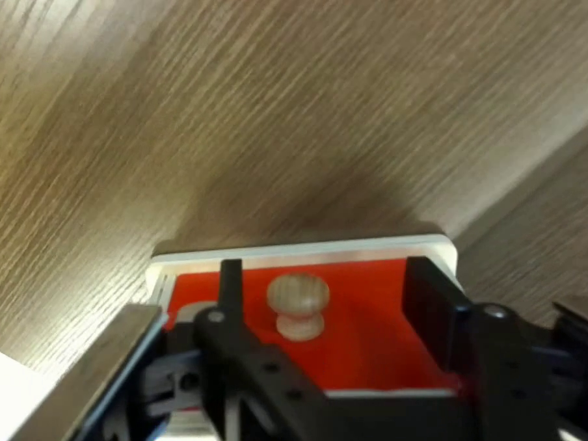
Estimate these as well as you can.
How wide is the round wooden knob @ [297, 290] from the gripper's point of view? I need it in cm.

2.4 centimeters

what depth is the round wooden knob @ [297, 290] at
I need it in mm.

183 millimeters

